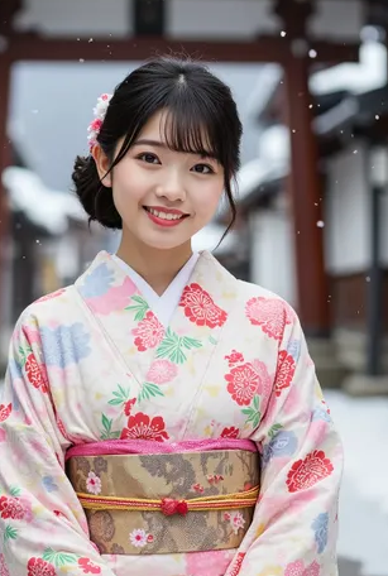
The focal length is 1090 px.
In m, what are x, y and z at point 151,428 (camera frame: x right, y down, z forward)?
(-0.10, 0.33, 2.56)

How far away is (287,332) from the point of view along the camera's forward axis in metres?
2.74

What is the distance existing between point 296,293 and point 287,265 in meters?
10.1

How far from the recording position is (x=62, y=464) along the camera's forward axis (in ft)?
8.49

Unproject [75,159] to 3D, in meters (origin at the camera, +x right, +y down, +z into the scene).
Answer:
(-0.33, -0.35, 3.01)

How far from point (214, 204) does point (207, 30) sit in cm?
1128

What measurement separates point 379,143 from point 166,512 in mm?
10538

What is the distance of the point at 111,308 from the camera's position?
8.84 ft

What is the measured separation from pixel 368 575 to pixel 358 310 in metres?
10.6

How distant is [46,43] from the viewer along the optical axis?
13.0 m

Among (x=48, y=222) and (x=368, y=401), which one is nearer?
(x=368, y=401)

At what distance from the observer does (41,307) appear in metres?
2.70

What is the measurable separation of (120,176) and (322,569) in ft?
3.49

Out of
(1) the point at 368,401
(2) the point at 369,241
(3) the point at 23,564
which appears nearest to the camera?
(3) the point at 23,564

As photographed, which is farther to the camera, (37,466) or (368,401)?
(368,401)

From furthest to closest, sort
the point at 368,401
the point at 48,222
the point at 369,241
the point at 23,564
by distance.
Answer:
1. the point at 48,222
2. the point at 369,241
3. the point at 368,401
4. the point at 23,564

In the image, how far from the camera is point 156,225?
2.67m

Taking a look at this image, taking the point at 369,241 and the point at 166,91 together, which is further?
the point at 369,241

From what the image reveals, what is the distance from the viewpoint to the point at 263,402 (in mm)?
2656

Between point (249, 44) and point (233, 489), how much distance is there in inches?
434

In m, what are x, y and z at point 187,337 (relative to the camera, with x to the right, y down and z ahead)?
(-0.02, 0.12, 2.66)

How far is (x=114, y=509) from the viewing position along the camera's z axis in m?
2.56

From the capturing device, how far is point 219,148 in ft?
8.69
